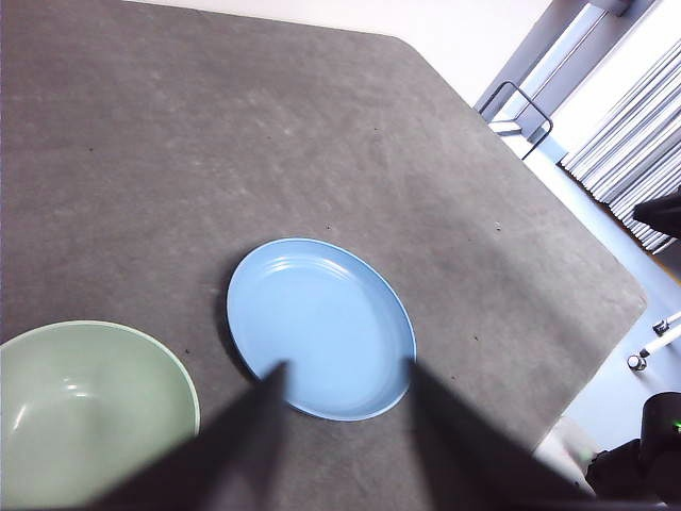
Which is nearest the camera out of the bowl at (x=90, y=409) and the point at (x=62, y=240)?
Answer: The bowl at (x=90, y=409)
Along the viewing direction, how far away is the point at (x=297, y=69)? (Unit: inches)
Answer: Around 31.4 inches
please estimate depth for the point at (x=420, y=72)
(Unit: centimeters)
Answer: Around 105.9 centimeters
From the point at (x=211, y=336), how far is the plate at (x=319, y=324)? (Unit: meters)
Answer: Around 0.107 meters
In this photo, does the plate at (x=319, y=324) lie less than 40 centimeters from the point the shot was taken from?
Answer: No
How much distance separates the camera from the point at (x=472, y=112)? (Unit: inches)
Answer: Around 41.7 inches
